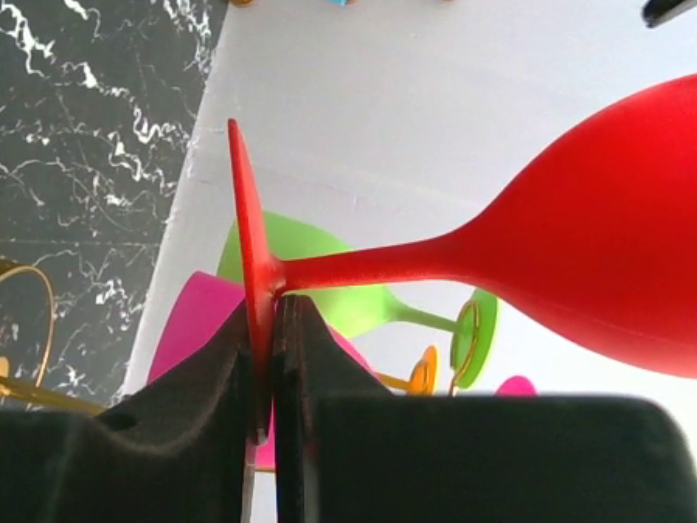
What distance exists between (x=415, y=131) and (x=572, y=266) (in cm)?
71.9

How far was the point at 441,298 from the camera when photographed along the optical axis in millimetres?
841

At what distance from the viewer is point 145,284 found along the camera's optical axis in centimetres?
76.0

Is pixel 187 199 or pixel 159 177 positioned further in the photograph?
pixel 187 199

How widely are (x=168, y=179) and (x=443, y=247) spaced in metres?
0.637

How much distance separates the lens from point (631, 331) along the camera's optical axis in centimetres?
13.8

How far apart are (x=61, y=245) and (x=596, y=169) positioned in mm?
435

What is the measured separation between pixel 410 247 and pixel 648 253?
5.1 cm

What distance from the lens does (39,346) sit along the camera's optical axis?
43.5cm

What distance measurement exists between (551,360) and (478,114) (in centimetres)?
34.2

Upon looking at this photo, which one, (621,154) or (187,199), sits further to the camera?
(187,199)

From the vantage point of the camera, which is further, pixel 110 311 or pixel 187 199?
pixel 187 199

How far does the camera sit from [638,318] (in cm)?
13.6

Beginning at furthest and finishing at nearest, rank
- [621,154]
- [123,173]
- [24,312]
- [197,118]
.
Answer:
1. [197,118]
2. [123,173]
3. [24,312]
4. [621,154]

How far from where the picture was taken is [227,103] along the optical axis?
80.8 centimetres

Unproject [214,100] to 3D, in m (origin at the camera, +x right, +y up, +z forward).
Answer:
(-0.180, 0.218, 0.806)

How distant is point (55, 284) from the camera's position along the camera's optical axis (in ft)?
1.571

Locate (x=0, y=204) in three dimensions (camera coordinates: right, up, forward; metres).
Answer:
(-0.214, 0.035, 0.360)

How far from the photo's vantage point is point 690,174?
13.0 cm

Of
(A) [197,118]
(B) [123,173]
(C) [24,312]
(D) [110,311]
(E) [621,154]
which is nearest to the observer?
(E) [621,154]

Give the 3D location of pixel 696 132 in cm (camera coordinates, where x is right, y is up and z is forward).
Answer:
(7.3, 2.7, 13.2)

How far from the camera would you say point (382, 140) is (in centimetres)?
83.0

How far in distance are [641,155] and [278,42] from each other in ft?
2.459
